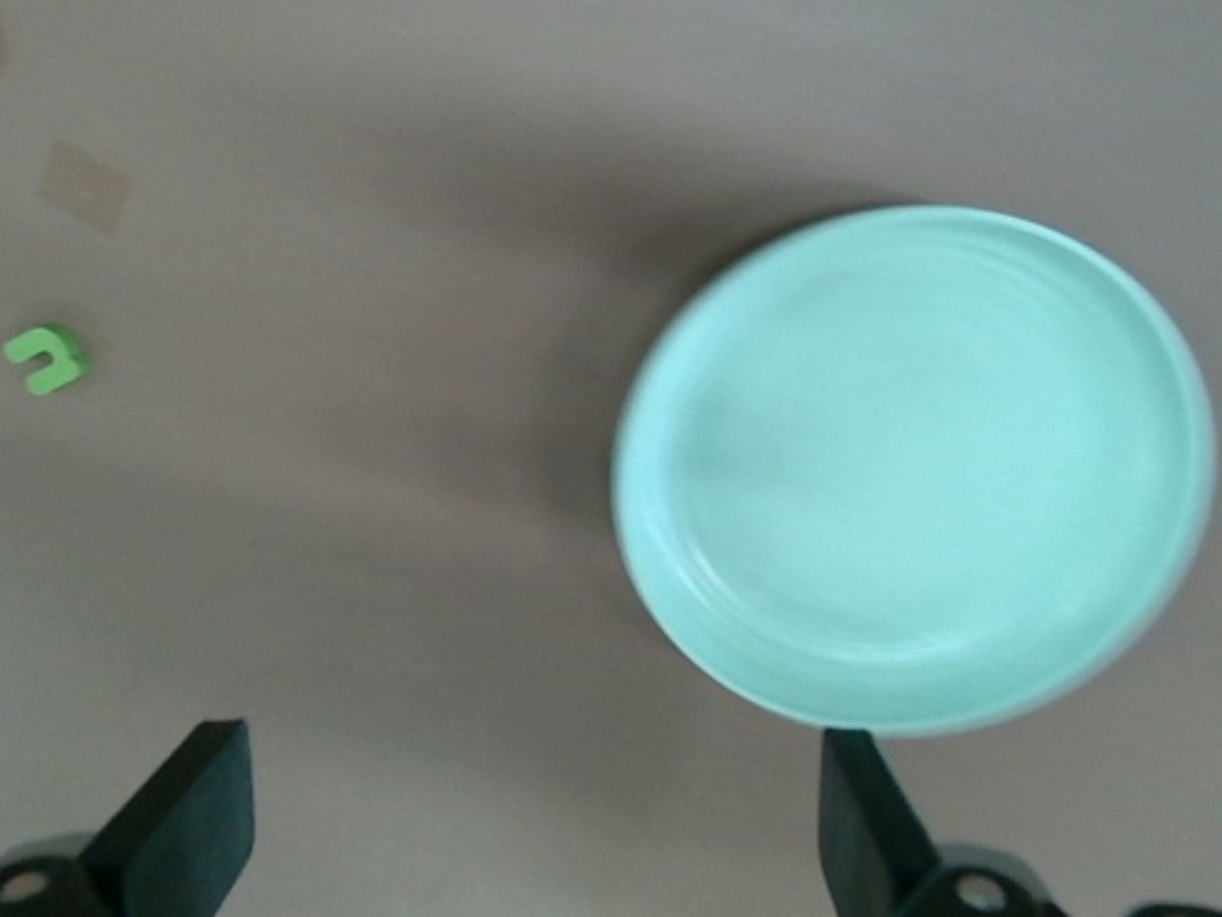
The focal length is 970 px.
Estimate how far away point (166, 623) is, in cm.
40.6
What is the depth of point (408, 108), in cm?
32.7
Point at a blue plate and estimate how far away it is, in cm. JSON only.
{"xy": [915, 453], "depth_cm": 34.6}
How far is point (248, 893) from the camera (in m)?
0.455
